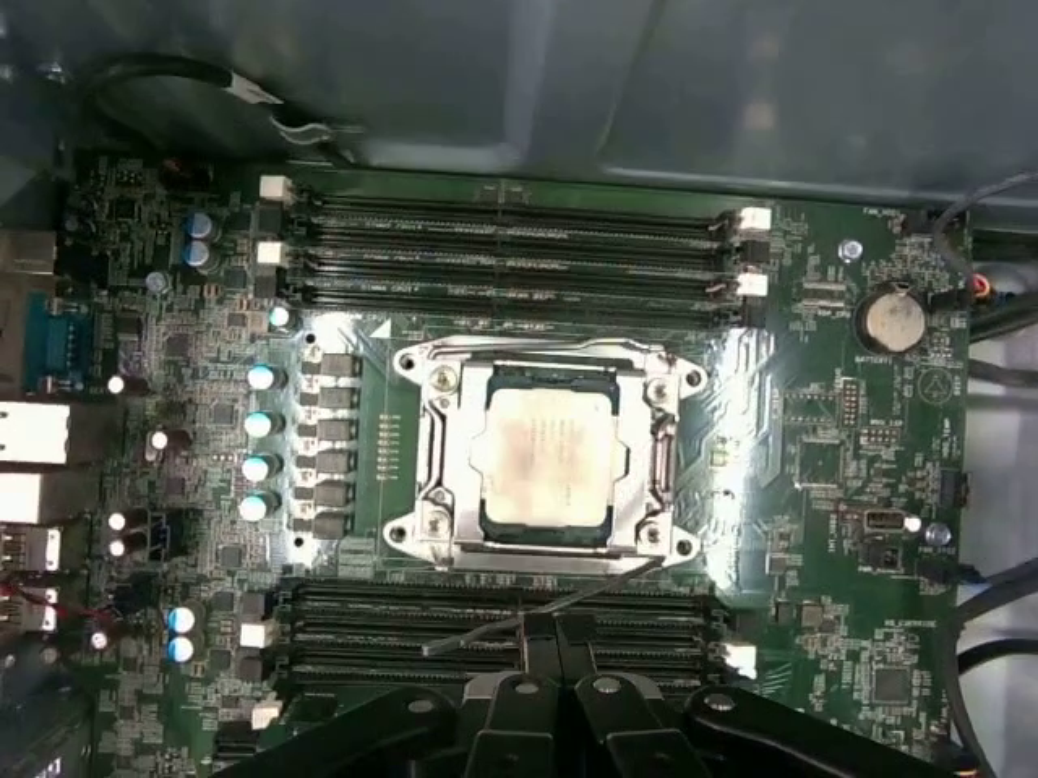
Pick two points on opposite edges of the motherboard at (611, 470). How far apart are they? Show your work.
Actual size ≈ 28.3 cm
Edge pixels: (103, 465), (964, 475)
Apparent size = √((964 - 103)² + (475 - 465)²) = 861 px
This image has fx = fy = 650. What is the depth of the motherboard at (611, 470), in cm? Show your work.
Depth = focal length × actual size / apparent size = 650 × 28.3 / 861 = 21.4 cm
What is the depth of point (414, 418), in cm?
21.0
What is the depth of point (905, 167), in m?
0.192
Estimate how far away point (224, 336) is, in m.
0.208
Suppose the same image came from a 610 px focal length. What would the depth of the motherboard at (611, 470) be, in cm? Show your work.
Depth = focal length × actual size / apparent size = 610 × 28.3 / 861 = 20.0 cm
